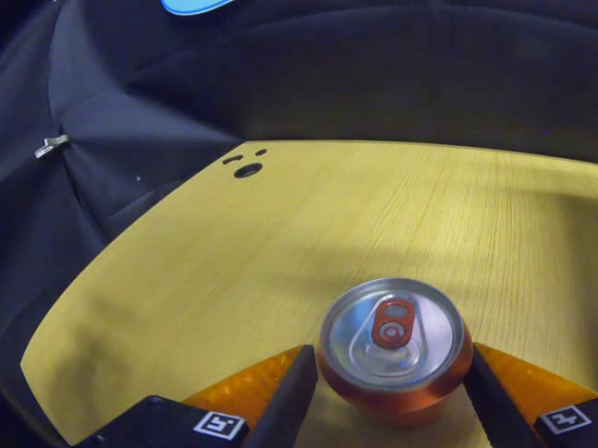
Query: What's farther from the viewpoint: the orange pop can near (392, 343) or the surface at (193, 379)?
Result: The surface at (193, 379) is farther.
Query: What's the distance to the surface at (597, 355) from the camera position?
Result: It's about 12 cm away.
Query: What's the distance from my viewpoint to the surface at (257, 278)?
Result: Approximately 31 cm.
